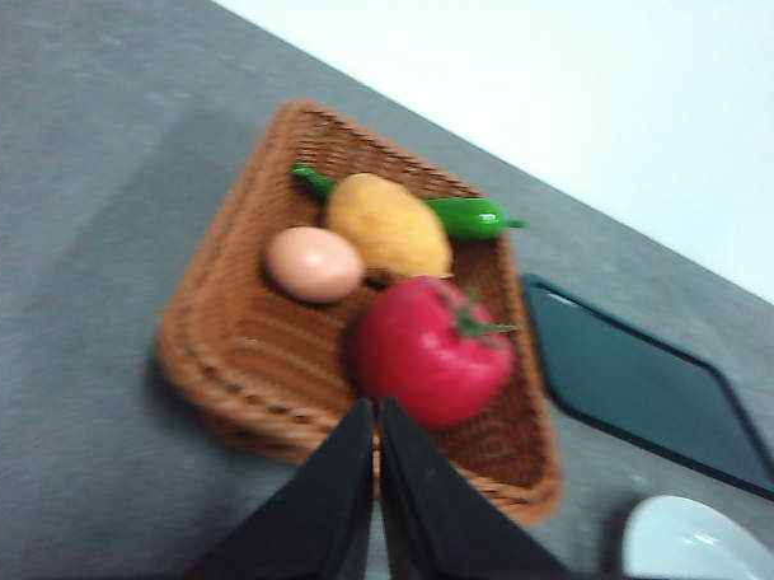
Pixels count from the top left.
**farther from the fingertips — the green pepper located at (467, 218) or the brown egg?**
the green pepper

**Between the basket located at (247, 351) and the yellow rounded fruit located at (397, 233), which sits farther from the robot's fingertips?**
the yellow rounded fruit

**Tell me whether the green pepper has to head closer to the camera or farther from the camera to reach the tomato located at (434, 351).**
closer

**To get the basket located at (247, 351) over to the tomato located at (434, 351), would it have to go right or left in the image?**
right

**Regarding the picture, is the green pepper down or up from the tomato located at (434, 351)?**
up

